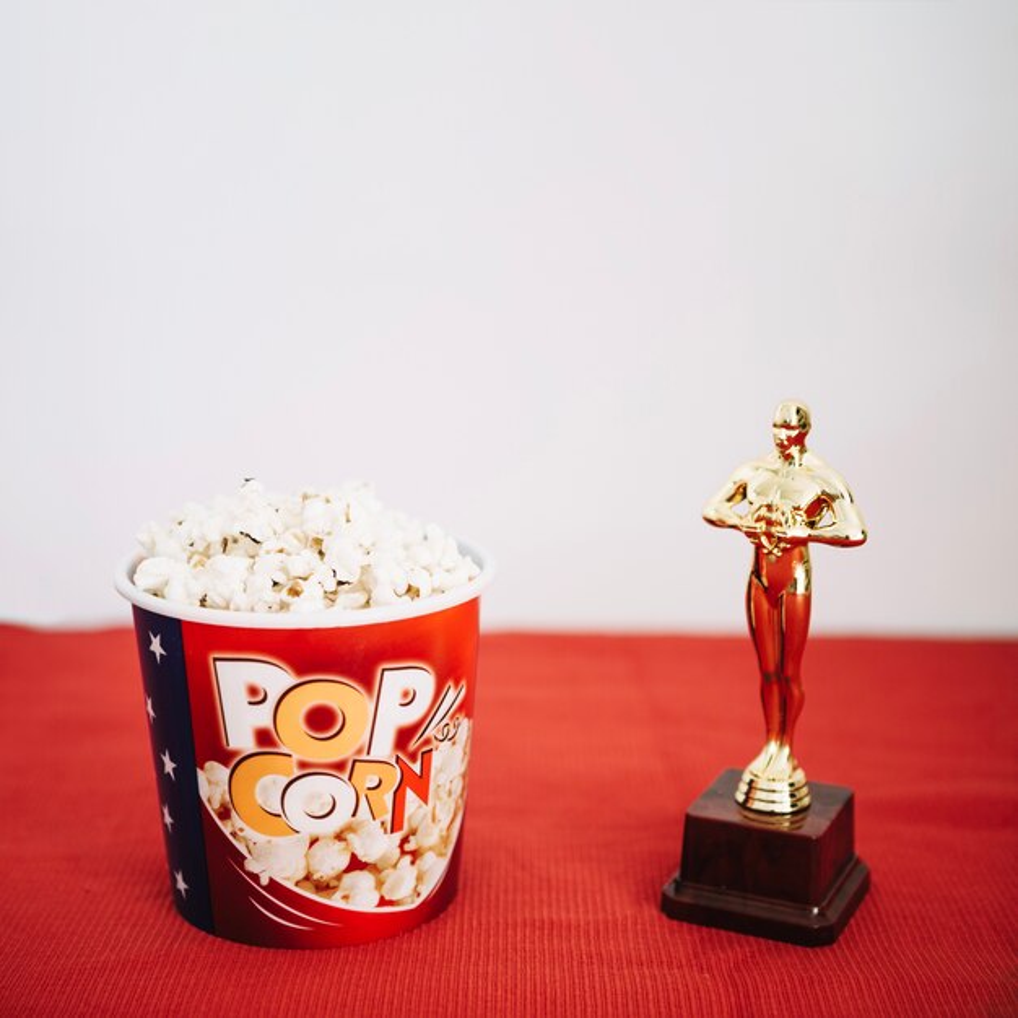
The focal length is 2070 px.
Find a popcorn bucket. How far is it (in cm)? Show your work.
Pixel: (311, 760)
Endpoints: (304, 945), (314, 613)
Size in the image = √((314 - 304)² + (945 - 613)²) = 332 px
Real size ≈ 14.4 cm
Distance = focal length × real size / size in the image = 2070 × 14.4 / 332 = 89.8 cm
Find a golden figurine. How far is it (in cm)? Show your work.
Pixel: (783, 587)
Endpoints: (773, 812), (792, 402)
Size in the image = √((792 - 773)² + (812 - 402)²) = 410 px
Real size ≈ 18.4 cm
Distance = focal length × real size / size in the image = 2070 × 18.4 / 410 = 92.9 cm
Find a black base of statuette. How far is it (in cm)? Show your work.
Pixel: (770, 867)
Endpoints: (682, 865), (869, 870)
Size in the image = √((869 - 682)² + (870 - 865)²) = 187 px
Real size ≈ 8.4 cm
Distance = focal length × real size / size in the image = 2070 × 8.4 / 187 = 93.0 cm
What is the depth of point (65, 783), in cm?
109.4
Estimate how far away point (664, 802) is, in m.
1.078
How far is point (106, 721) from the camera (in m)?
1.186
